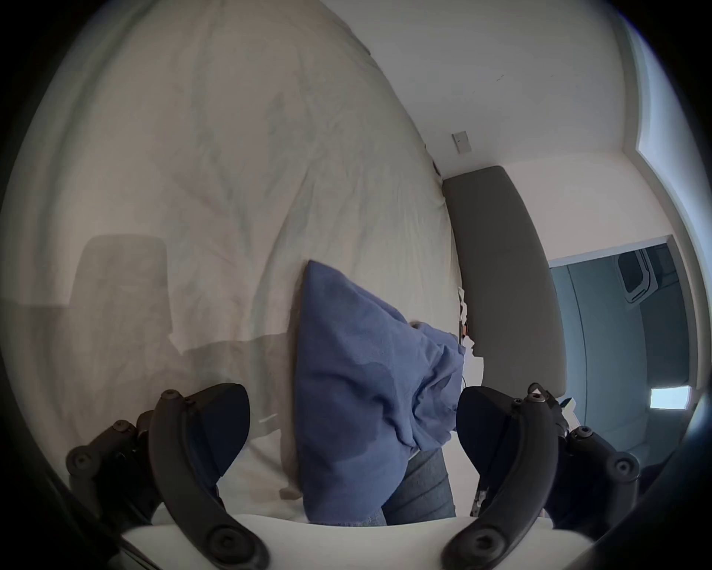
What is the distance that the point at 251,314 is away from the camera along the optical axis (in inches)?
4.09

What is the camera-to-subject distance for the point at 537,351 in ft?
2.227

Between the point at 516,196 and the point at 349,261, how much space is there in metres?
1.378

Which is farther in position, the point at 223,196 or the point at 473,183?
the point at 473,183

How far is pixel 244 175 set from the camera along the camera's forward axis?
0.105m

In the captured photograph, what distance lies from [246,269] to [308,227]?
0.061m

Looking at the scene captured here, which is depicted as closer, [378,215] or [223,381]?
[223,381]

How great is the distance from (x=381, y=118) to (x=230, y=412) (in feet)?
1.826

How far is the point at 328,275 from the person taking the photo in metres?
0.137

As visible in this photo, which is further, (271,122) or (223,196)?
(271,122)

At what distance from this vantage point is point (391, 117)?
483 mm

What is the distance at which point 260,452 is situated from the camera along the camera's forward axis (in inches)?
3.39

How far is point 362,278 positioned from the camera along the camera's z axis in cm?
20.1

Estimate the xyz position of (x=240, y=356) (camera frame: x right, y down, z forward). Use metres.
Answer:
(-0.059, 0.036, 0.094)

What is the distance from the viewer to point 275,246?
0.122 meters

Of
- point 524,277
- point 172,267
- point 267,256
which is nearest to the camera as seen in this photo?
point 172,267

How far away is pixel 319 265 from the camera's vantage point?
0.139m

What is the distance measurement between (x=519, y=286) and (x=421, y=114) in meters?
1.133

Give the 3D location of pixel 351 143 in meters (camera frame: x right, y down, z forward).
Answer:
(-0.006, -0.182, 0.230)

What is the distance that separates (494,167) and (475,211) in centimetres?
45.2

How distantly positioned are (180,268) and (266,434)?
9.8 centimetres

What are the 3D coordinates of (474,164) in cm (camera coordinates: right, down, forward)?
(86.5, -88.6, 122.2)

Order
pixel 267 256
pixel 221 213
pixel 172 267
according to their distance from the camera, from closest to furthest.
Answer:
pixel 172 267
pixel 221 213
pixel 267 256
